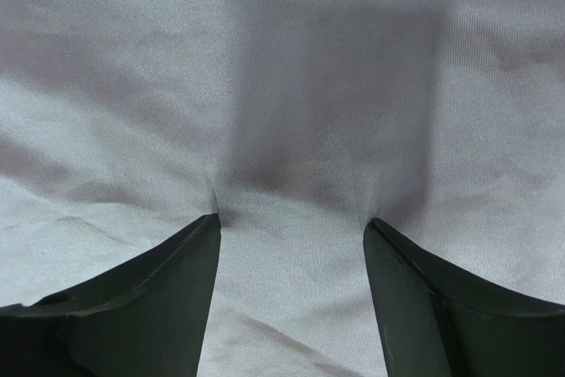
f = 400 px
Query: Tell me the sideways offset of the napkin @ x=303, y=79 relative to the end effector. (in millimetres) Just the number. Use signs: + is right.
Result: +3
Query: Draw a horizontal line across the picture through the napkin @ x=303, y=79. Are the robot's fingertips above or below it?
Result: below
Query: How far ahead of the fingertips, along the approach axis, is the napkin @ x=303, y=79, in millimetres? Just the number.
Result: 24
